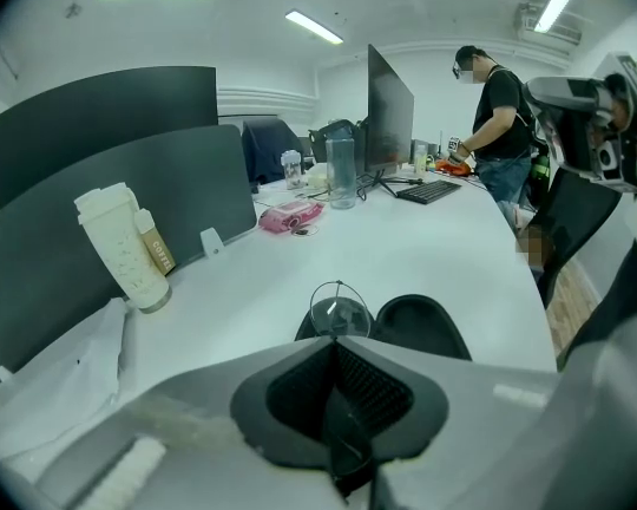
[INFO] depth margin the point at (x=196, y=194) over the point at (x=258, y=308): 6 cm
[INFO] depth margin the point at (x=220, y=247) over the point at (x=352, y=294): 12 cm
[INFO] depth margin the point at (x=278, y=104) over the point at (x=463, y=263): 247 cm
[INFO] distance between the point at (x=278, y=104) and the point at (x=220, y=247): 375 cm
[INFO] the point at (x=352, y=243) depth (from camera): 36 cm
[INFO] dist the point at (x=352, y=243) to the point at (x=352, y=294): 14 cm
